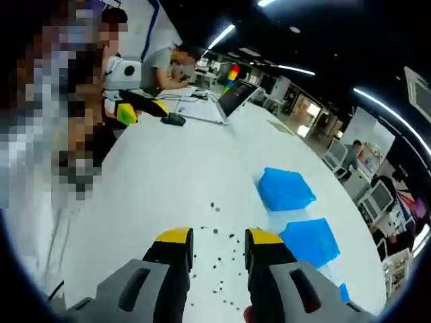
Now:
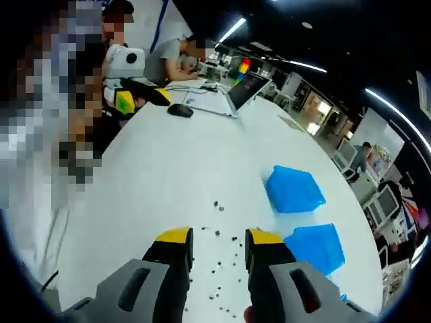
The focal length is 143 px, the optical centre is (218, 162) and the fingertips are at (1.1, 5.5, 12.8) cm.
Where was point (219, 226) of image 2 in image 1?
[216, 224]
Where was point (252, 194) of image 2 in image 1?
[246, 195]
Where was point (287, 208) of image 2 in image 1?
[280, 206]
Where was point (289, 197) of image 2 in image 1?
[281, 197]
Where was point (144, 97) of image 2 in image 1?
[143, 109]
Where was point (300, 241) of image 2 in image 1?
[294, 236]
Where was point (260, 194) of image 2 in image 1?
[253, 194]
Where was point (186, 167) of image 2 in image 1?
[182, 172]
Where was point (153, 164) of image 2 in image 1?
[152, 171]
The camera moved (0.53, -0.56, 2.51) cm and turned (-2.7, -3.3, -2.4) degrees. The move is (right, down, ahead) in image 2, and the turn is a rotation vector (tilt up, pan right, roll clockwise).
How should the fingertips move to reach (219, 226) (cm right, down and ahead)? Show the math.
Same point in image 1: (216, 224)
Lens distortion: too large to triangulate
Estimated depth ≈ 24.5 cm
Right of the camera ≈ 0.1 cm
Down from the camera ≈ 11.7 cm
Offset = (right, down, depth) − fingertips = (0.1, 11.7, 24.5) − (1.1, 5.5, 12.8) = (-1.0, 6.2, 11.7) cm
Between the fingers? no
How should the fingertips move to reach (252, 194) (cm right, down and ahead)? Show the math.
Same point in image 1: (246, 195)
Lens distortion: small
Corrected for the turn = (246, 195) rotated by (2.7, 3.3, 2.4) degrees = (253, 190)
Parallax in y = 190 − 194 = -4 px, too small to triangulate
Estimated depth ≈ 33.3 cm
Right of the camera ≈ 8.3 cm
Down from the camera ≈ 7.6 cm
Offset = (right, down, depth) − fingertips = (8.3, 7.6, 33.3) − (1.1, 5.5, 12.8) = (7.2, 2.1, 20.5) cm
Between the fingers? no
